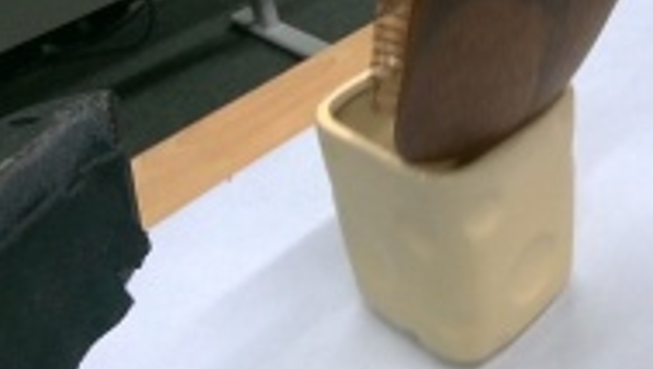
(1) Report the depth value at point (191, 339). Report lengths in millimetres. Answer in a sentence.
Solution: The distance from the camera to point (191, 339) is 373 millimetres.
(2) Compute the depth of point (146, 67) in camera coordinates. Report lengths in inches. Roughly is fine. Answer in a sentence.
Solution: From the lens, point (146, 67) is about 80 inches away.
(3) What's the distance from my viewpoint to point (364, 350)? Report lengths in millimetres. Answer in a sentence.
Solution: Point (364, 350) has a depth from the camera of 344 millimetres.
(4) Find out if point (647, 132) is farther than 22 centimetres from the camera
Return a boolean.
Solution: True
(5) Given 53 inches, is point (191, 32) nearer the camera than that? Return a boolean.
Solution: False
